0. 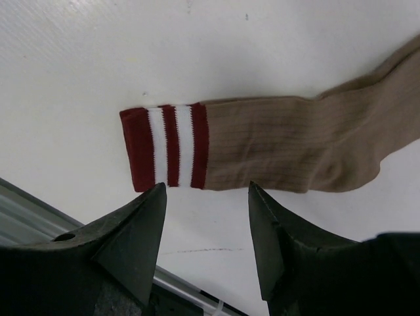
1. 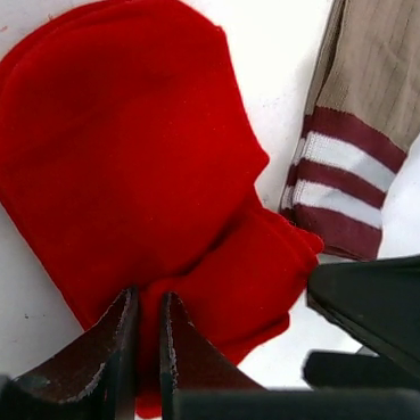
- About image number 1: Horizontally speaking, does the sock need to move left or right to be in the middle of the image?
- Right
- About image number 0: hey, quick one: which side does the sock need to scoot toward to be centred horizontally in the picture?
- Left
